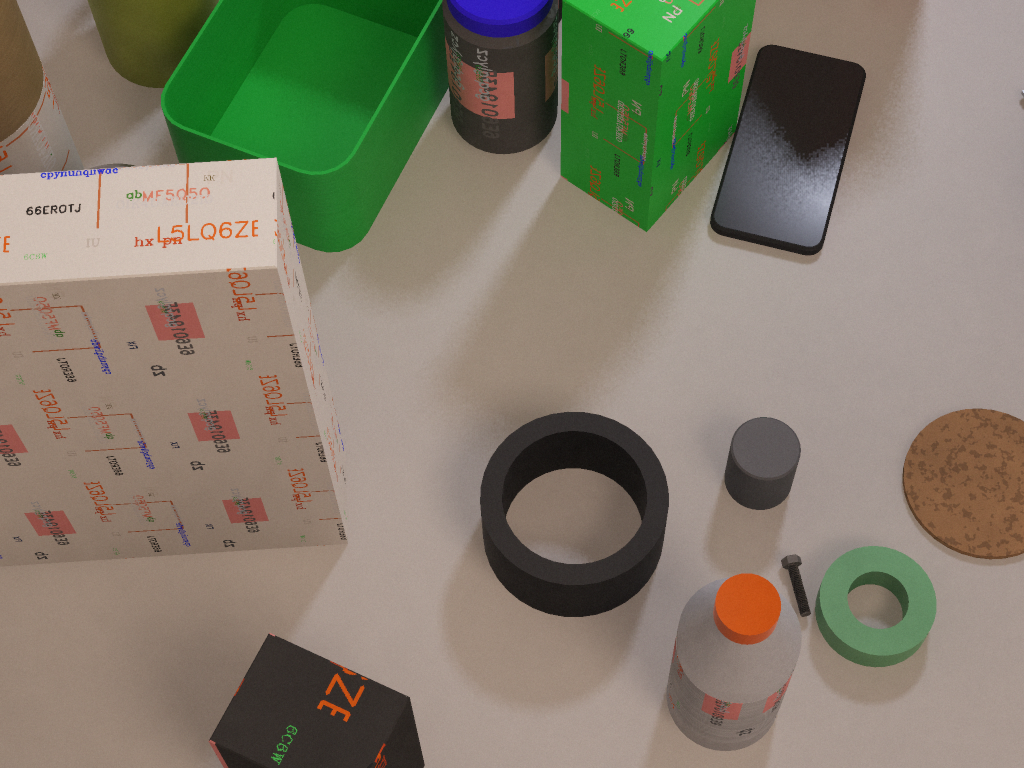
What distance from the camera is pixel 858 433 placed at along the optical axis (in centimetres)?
103.2

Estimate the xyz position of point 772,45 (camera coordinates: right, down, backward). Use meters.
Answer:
(0.162, -0.210, -1.145)

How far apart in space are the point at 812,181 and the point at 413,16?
266 millimetres

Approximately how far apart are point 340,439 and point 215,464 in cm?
11.0

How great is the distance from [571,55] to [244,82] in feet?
0.808

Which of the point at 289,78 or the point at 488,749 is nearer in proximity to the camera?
the point at 488,749

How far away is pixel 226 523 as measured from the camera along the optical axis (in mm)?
971

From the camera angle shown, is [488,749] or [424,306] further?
[424,306]

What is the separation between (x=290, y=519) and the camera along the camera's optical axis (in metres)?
0.972

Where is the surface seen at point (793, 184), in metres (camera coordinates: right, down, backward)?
(0.168, -0.119, -1.098)

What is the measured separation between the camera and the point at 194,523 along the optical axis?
96.8cm

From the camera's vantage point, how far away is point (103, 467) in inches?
35.45

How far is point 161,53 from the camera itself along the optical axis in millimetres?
1118

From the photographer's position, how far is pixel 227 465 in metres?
0.907

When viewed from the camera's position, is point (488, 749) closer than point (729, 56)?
Yes

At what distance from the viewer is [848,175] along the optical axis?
1110mm

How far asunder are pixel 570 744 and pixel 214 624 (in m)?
0.201

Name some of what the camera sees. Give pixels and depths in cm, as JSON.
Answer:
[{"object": "bottle", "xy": [732, 662], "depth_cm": 85.6}, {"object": "phone", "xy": [788, 150], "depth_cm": 110.9}]
